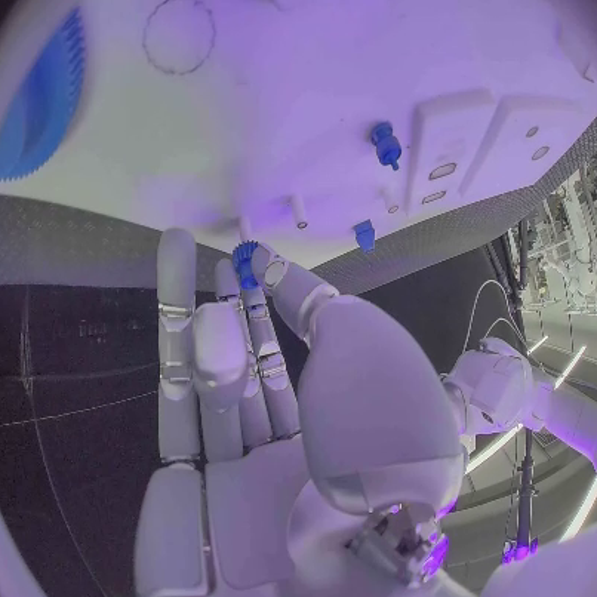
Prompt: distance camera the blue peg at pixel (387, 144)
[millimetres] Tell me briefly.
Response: Somewhere near 90 millimeters.

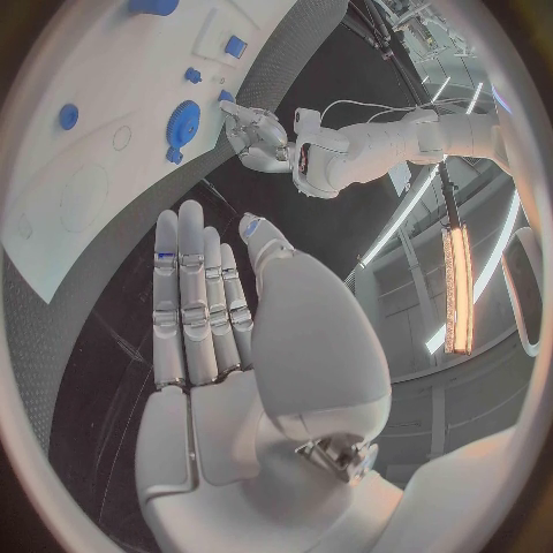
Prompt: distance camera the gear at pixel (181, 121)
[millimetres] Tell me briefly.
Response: Somewhere near 146 millimeters.

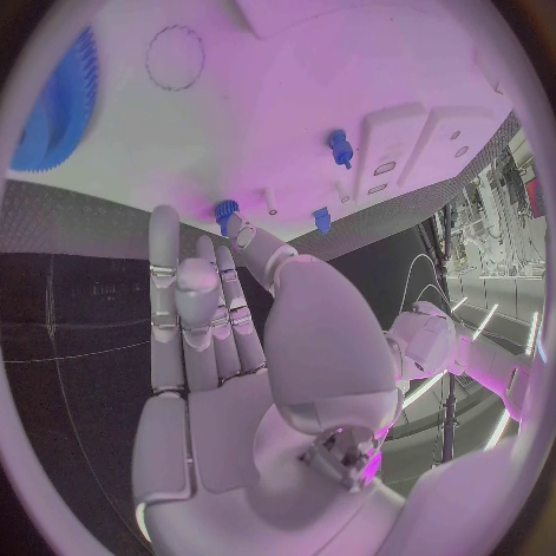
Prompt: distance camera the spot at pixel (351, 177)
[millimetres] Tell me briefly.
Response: Somewhere near 142 millimeters.

